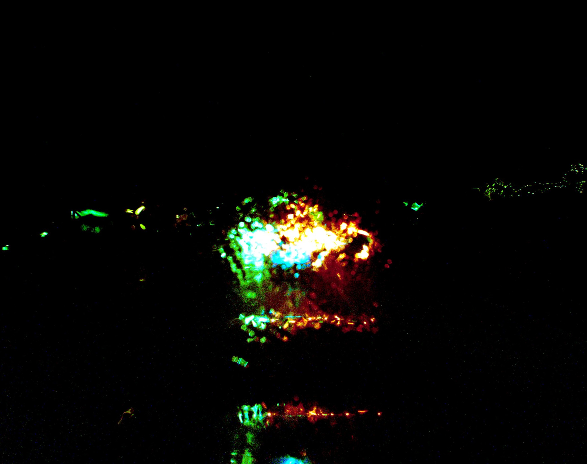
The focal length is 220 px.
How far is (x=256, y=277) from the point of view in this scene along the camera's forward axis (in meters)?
7.85

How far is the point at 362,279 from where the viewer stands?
6856 mm

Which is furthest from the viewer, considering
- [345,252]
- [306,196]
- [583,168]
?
[306,196]

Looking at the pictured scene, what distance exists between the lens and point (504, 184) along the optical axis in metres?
17.0

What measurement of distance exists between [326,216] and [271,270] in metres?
41.5

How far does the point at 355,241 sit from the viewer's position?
39.0 ft

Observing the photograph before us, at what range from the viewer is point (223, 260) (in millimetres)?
11955

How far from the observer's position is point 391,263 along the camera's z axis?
33.0 feet

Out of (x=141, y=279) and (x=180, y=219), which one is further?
(x=180, y=219)

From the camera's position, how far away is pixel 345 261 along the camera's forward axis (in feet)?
38.3

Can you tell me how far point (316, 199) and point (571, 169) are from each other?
4053 centimetres

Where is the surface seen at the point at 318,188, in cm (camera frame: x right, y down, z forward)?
(499, -982, 5160)

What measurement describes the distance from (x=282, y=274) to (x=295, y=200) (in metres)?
45.2

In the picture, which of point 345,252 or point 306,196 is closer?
point 345,252

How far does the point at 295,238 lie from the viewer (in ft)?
25.8

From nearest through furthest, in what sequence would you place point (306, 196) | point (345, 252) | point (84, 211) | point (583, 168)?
point (345, 252), point (583, 168), point (84, 211), point (306, 196)

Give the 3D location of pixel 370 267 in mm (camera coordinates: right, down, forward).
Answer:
(3019, 1501, 9056)

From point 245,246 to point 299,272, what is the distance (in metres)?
22.0

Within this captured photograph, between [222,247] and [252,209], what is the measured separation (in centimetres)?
683

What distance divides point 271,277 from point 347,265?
3.66 m

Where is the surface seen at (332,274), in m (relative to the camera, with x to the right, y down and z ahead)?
(1.24, 1.52, 7.71)

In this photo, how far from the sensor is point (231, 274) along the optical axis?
26.3ft
